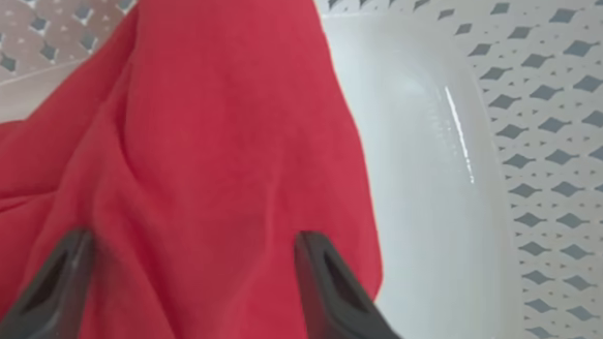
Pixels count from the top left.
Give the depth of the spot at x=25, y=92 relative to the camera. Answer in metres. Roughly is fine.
That's 0.16 m.
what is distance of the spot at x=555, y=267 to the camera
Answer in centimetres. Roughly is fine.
Roughly 22 cm from the viewpoint.
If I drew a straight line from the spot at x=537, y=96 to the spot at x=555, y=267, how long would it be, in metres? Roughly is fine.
Approximately 0.07 m.
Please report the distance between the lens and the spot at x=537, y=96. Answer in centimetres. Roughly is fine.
21 cm or so.
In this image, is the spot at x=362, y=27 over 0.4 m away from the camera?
no
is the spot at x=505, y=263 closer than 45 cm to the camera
yes
